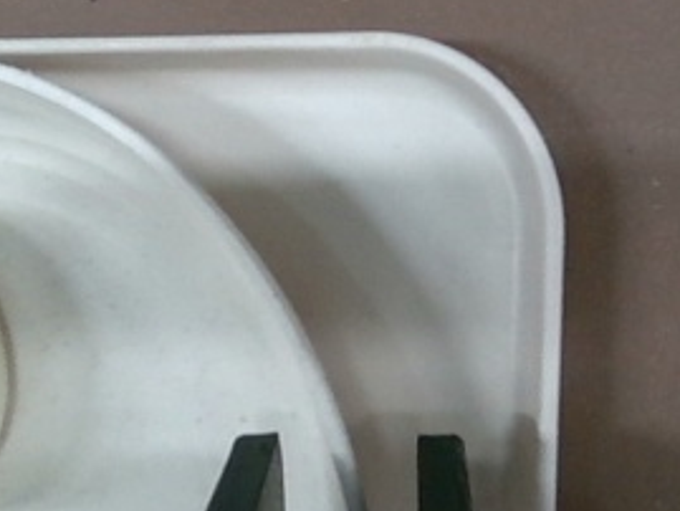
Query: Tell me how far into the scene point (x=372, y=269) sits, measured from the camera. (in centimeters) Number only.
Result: 18.3
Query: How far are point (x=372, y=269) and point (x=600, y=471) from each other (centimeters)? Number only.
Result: 5.4
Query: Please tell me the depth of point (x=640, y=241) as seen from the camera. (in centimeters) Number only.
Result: 17.3
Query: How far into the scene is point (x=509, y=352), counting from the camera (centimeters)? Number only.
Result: 17.5
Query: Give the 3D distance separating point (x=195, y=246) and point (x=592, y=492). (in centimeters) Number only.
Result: 8.5
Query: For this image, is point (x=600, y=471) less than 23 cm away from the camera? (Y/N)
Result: Y
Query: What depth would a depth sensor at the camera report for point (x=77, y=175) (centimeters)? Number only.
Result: 19.4
